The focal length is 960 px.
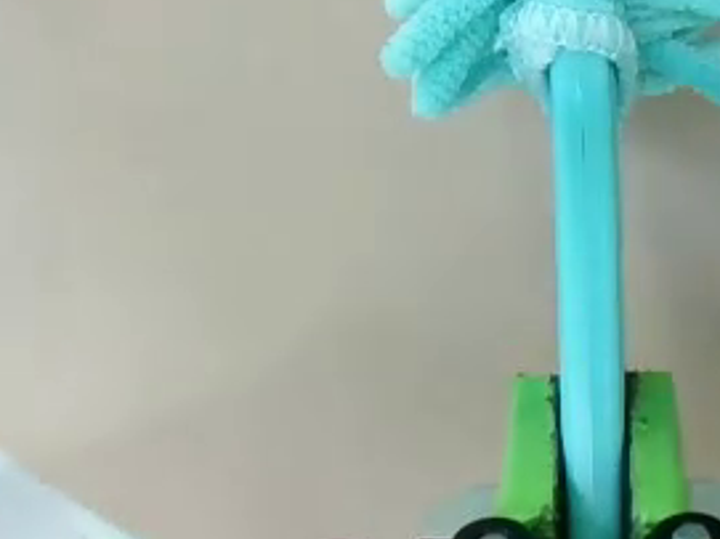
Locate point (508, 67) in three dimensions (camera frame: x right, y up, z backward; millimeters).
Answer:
(22, 31, -143)

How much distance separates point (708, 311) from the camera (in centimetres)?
28.0

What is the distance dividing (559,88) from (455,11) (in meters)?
0.02

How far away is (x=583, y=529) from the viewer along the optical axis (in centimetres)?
12.6

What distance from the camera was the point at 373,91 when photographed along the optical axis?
0.33m

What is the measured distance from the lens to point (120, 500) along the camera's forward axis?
405 millimetres

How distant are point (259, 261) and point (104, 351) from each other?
92 mm

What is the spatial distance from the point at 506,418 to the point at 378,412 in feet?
0.16

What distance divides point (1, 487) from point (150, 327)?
11.32 inches

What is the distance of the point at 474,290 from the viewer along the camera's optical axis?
1.037 ft

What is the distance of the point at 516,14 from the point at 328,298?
22.0 cm

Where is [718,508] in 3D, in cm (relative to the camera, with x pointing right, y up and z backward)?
(4.5, -3.2, -11.5)

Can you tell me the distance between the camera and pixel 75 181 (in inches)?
15.60

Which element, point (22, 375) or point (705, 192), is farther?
point (22, 375)

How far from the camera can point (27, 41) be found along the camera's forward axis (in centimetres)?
40.3

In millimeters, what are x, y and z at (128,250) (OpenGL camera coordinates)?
(-95, 6, -385)

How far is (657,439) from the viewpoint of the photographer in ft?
0.41

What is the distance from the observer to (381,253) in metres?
0.33

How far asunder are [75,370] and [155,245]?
0.07 meters
